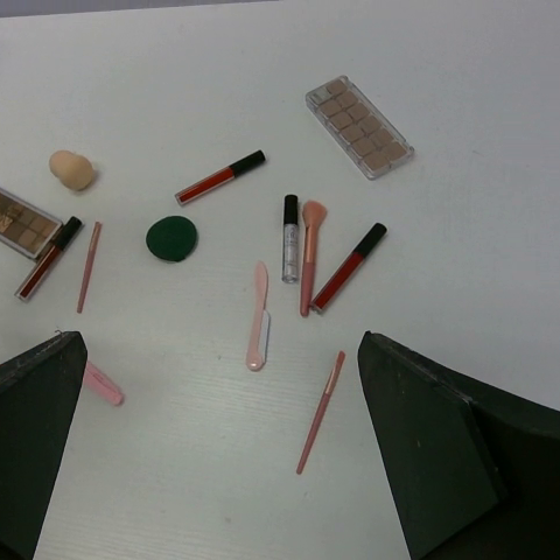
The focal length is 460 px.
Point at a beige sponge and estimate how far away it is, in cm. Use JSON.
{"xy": [71, 169], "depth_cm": 49.5}
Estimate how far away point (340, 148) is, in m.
0.48
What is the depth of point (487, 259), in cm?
40.1
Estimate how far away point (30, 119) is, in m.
0.58
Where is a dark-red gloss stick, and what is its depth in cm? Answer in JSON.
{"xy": [48, 258], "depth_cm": 48.0}
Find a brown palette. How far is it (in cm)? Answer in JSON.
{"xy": [12, 219], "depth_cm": 51.5}
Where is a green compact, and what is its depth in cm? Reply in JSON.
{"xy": [169, 238], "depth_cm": 46.4}
